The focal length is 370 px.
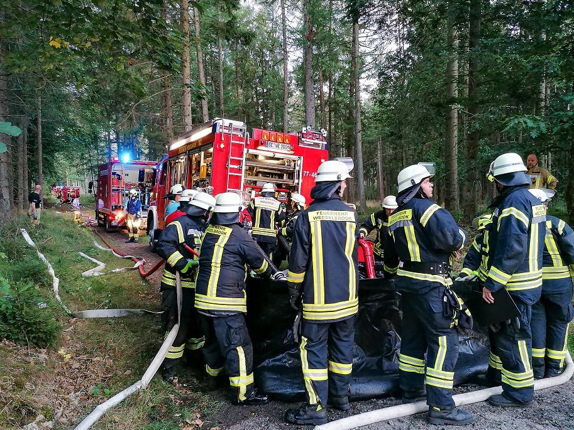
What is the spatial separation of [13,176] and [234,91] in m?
20.0

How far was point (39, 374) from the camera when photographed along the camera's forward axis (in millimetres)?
3418

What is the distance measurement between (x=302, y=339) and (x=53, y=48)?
4.40m

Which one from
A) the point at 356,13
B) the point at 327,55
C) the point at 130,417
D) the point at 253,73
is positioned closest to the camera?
the point at 130,417

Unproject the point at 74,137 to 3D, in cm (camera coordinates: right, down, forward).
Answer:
(-1361, -495, 2430)

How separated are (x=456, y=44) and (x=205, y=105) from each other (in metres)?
11.8

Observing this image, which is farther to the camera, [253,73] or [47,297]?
[253,73]

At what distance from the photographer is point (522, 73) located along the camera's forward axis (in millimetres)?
7493

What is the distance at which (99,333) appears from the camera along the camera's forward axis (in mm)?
4710

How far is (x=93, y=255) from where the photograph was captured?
917 cm

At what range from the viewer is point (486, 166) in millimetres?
8528

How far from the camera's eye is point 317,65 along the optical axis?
15135mm

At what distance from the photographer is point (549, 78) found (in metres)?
7.09

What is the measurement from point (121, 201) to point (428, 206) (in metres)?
14.5

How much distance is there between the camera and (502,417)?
299 centimetres

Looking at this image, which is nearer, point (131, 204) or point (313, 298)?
point (313, 298)

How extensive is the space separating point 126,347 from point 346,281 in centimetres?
296

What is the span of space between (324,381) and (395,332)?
2.94 feet

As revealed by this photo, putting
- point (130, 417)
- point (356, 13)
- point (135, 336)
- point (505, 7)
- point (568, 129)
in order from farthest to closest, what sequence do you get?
1. point (356, 13)
2. point (505, 7)
3. point (568, 129)
4. point (135, 336)
5. point (130, 417)

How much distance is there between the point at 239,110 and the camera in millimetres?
24450

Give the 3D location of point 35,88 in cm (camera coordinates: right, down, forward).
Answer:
(-664, -334, 1006)

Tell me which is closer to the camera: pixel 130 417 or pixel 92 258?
pixel 130 417

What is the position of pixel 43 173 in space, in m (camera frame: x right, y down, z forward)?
(-14.49, -2.47, 22.58)
